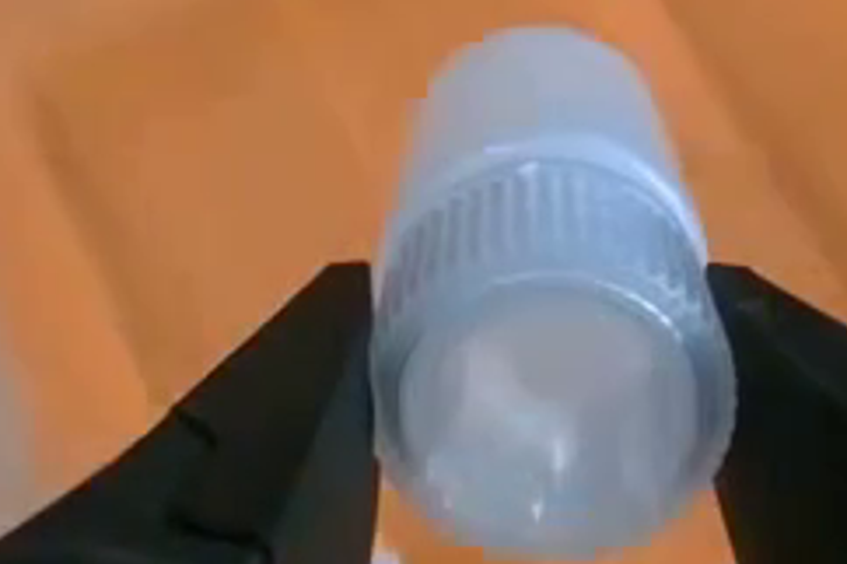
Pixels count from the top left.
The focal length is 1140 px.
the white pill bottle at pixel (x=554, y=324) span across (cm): 3
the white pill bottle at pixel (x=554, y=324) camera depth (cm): 9
